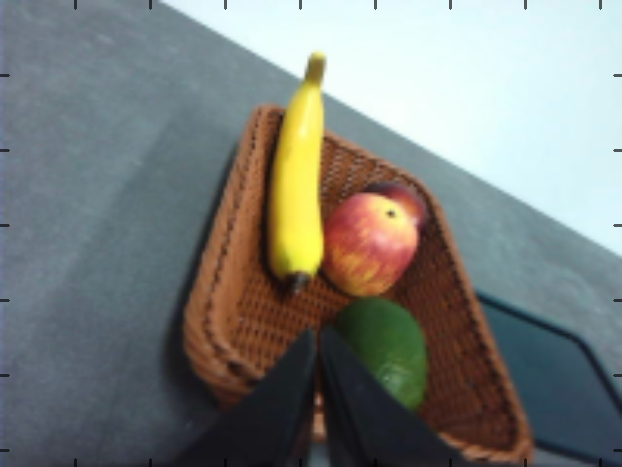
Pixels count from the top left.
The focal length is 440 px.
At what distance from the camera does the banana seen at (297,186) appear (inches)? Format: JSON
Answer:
{"estimate_in": 12.7}
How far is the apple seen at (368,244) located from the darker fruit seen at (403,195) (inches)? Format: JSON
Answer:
{"estimate_in": 3.3}
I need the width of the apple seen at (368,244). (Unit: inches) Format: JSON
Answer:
{"estimate_in": 3.0}
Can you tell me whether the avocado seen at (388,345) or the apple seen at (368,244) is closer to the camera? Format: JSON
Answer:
{"estimate": "avocado"}
